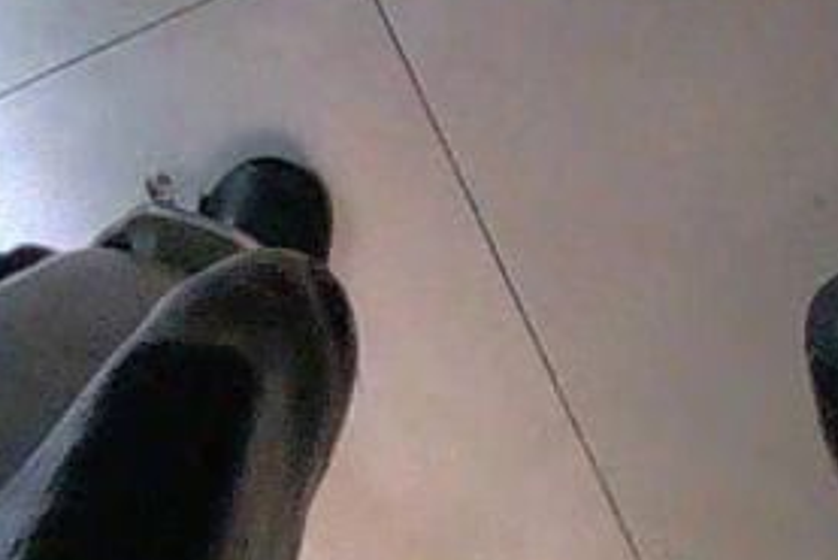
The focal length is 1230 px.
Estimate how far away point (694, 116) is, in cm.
64.7
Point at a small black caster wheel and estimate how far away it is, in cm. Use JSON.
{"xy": [276, 201], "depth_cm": 60.3}
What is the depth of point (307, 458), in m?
0.096
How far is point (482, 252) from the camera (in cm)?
64.3
